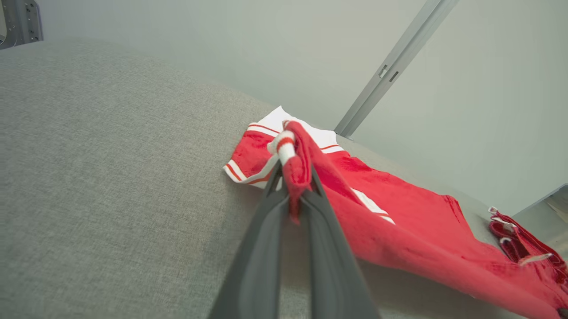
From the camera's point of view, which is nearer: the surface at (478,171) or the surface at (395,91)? the surface at (395,91)
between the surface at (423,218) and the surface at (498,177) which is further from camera the surface at (498,177)
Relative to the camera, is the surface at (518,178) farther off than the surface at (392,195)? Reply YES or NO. YES
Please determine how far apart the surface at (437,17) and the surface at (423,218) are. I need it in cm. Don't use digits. fifty-six centimetres
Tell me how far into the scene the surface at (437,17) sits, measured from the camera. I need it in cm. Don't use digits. fifty-six centimetres
